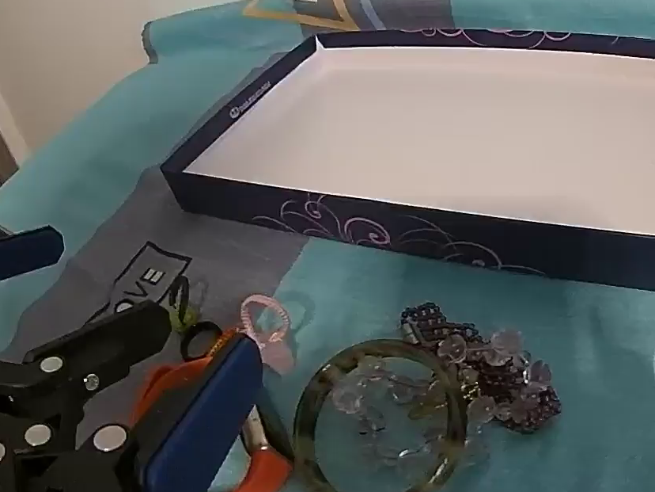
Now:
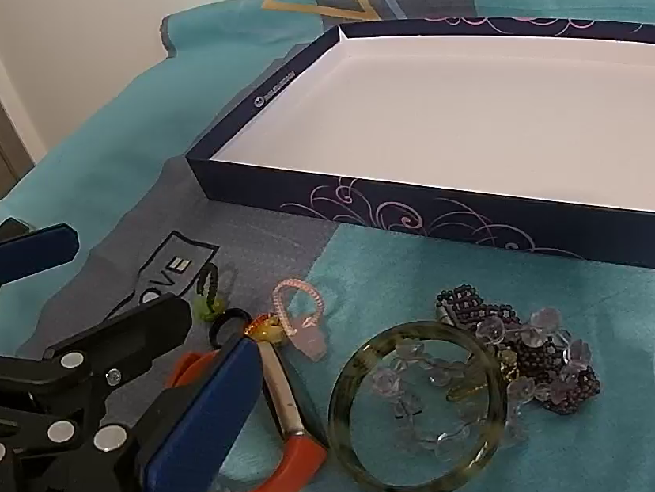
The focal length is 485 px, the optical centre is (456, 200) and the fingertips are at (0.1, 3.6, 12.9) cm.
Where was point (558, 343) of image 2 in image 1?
[518, 363]
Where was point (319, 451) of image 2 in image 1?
[284, 465]
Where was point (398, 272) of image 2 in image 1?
[364, 288]
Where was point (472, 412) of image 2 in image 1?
[434, 430]
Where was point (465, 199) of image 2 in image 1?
[431, 216]
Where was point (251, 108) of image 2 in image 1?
[226, 119]
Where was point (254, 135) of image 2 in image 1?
[227, 147]
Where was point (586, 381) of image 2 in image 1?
[547, 401]
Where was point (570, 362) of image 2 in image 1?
[530, 383]
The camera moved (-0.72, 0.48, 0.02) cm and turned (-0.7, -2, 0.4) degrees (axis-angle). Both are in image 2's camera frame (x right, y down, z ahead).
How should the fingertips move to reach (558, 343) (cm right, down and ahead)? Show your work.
In image 1: (518, 363)
Lens distortion: too large to triangulate
Depth ≈ 14.6 cm
Right of the camera ≈ 3.2 cm
Down from the camera ≈ 4.5 cm
Offset = (right, down, depth) − fingertips = (3.2, 4.5, 14.6) − (0.1, 3.6, 12.9) = (3.1, 0.9, 1.7) cm
Between the fingers? maybe
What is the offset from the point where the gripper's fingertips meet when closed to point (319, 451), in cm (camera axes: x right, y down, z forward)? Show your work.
In image 1: (284, 465)
Lens distortion: too large to triangulate
Depth ≈ 13.7 cm
Right of the camera ≈ -4.4 cm
Down from the camera ≈ 8.1 cm
Offset = (right, down, depth) − fingertips = (-4.4, 8.1, 13.7) − (0.1, 3.6, 12.9) = (-4.5, 4.5, 0.8) cm
Between the fingers? no
